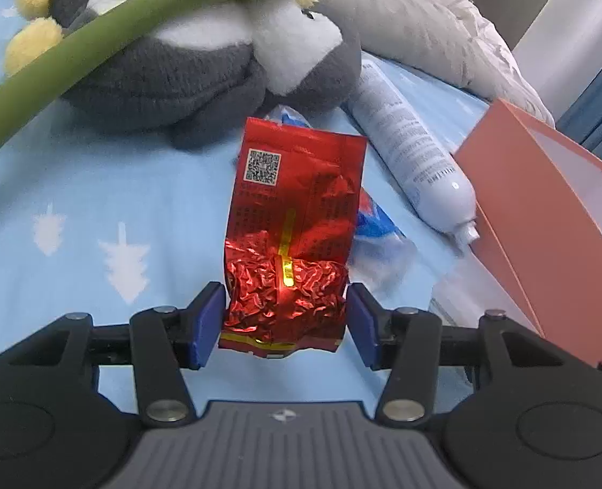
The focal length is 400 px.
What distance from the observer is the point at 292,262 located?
0.157 meters

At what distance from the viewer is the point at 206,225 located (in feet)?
0.816

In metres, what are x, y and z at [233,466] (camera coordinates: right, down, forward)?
(-0.009, 0.032, 0.051)

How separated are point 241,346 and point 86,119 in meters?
0.211

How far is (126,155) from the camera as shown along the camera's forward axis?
251mm

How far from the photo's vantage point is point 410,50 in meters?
0.568

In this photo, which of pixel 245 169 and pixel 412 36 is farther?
pixel 412 36

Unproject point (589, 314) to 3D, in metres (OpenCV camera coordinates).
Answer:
(0.223, 0.061, 0.249)

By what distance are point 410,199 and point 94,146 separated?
0.899 feet

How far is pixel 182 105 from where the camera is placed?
248mm

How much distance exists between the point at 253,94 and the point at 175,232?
0.422 ft

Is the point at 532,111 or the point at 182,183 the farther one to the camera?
the point at 532,111

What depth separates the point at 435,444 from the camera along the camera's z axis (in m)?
0.056

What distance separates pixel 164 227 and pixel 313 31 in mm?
201

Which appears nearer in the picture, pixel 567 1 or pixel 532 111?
pixel 532 111

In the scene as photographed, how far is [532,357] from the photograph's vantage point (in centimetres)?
8.0

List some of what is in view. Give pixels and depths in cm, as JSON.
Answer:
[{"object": "red foil packet", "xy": [293, 237], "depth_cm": 16.0}]

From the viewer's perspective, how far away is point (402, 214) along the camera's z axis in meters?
0.353
